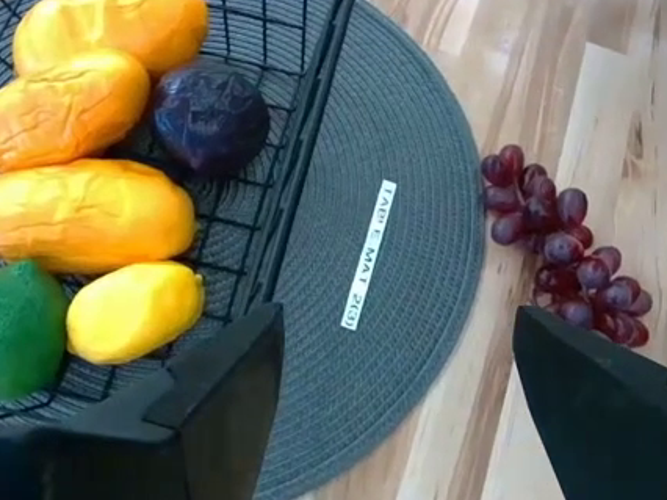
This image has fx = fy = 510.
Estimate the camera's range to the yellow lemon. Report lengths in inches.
Estimated at 9.6 in.

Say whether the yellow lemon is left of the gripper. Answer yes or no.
yes

